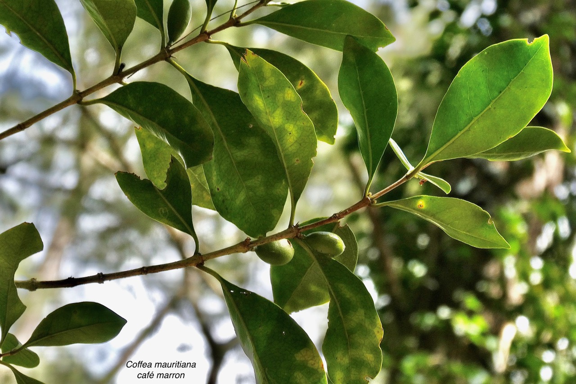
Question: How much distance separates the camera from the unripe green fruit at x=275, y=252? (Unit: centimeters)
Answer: Approx. 29.2 cm.

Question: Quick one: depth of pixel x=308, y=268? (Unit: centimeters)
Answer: Approx. 35.1 cm.

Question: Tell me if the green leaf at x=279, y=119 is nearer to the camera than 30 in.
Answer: Yes.

